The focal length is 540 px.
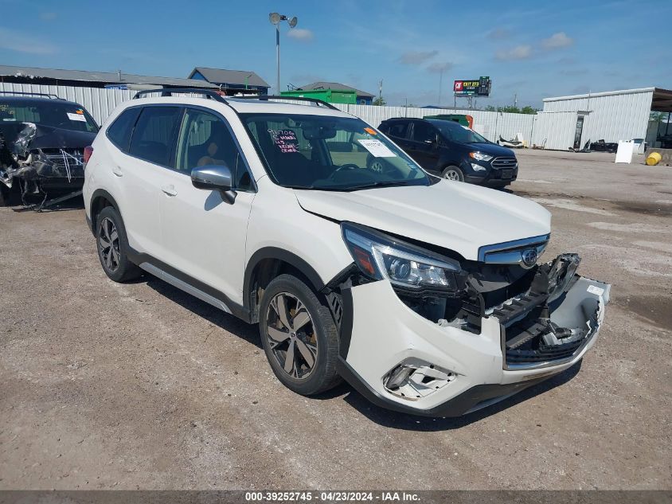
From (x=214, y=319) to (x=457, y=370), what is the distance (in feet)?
8.78

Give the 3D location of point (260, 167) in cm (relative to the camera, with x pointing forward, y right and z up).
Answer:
(372, -52, 59)

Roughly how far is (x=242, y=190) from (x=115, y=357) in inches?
64.1

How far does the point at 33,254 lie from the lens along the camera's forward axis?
6780mm

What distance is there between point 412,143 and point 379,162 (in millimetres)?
10376

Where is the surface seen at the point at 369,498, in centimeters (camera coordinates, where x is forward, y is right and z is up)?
(268, 17, -123)

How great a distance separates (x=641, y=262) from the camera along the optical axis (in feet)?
23.9

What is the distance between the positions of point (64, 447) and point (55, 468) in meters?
0.18

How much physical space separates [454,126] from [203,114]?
37.5ft

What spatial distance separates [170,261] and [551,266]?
9.81ft

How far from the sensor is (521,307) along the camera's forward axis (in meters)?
3.11

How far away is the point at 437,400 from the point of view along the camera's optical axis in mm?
2843

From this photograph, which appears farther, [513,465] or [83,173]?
[83,173]

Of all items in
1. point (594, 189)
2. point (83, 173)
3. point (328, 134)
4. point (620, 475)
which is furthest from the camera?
point (594, 189)

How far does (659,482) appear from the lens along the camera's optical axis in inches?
113

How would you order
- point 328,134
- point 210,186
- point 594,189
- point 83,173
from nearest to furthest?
point 210,186
point 328,134
point 83,173
point 594,189

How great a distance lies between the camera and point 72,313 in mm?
4900

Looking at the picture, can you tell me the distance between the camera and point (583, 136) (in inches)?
1621

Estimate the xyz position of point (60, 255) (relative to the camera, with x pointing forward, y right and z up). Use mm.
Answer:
(6780, -3494, -40)

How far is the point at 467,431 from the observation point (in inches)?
129

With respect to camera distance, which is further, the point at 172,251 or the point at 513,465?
the point at 172,251

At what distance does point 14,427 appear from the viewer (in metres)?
3.15

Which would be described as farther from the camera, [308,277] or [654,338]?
[654,338]
